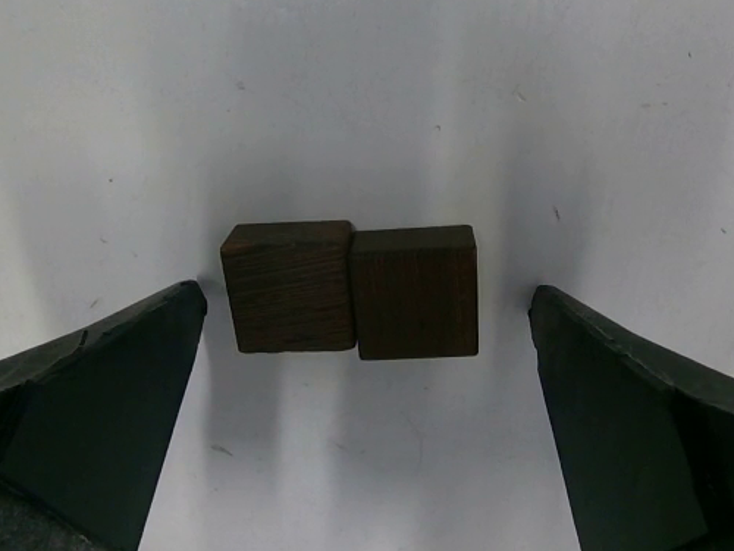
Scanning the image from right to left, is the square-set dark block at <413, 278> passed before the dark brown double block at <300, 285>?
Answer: Yes
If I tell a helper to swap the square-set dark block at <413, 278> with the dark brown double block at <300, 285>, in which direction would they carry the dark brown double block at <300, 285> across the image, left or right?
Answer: Right
